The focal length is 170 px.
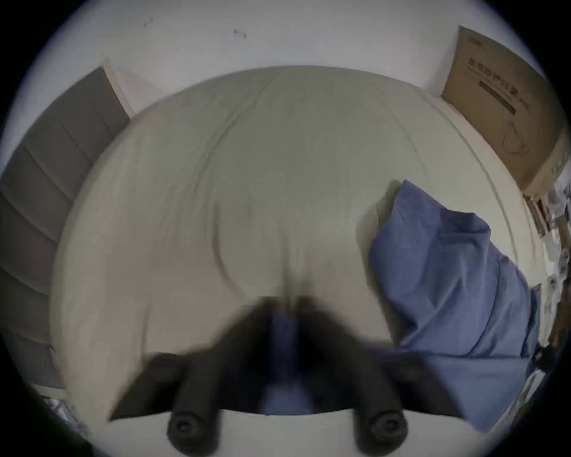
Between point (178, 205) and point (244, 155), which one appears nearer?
point (178, 205)

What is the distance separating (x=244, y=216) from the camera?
0.461 ft

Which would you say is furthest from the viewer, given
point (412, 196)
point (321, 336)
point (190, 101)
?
point (190, 101)

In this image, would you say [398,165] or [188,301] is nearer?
[188,301]

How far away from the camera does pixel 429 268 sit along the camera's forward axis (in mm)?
106

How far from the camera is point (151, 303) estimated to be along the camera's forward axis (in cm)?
11.1

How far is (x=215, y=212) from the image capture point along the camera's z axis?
5.70 inches

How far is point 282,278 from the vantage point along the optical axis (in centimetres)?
11.6

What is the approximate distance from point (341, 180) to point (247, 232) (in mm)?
99

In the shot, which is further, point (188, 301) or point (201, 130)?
point (201, 130)

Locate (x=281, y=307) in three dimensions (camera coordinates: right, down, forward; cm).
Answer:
(-0.3, 5.2, 10.6)

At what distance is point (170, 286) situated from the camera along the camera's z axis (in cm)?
11.7

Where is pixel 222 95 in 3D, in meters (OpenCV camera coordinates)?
(-0.150, -0.317, 0.298)

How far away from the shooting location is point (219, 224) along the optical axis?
139mm

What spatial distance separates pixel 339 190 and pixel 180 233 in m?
0.152

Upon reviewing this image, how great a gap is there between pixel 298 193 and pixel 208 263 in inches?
3.76

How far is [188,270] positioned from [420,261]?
0.631 ft

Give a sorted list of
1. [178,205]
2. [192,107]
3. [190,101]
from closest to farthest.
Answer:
[178,205]
[192,107]
[190,101]

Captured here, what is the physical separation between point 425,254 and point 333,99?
291 mm

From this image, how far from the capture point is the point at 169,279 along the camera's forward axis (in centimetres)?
12.0

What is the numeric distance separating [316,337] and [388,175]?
166 mm

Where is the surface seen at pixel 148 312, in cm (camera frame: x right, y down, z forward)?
(-12.3, 7.5, 10.7)

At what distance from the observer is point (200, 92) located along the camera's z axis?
34.8cm
